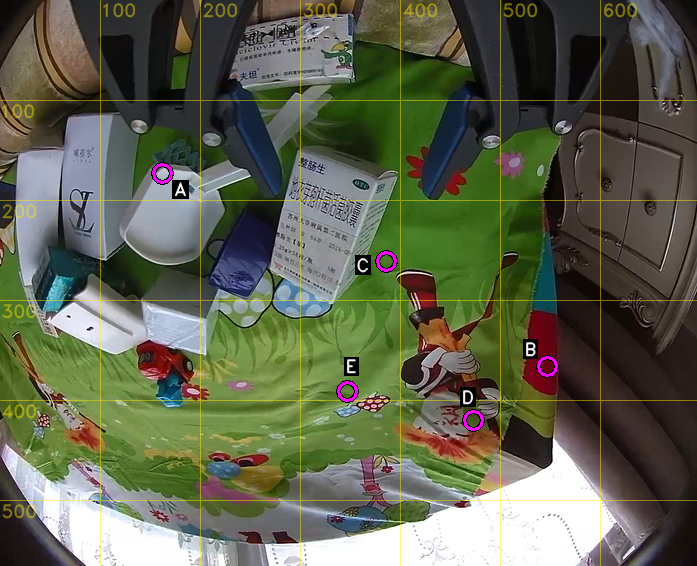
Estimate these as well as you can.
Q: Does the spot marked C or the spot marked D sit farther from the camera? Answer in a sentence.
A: The spot marked D is farther.
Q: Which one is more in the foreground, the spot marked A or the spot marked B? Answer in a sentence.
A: The spot marked A sits closer.
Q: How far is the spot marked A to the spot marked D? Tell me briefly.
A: About 30.8 cm apart.
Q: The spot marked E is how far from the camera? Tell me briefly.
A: About 24.7 cm.
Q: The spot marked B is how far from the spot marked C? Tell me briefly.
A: ~15.9 cm
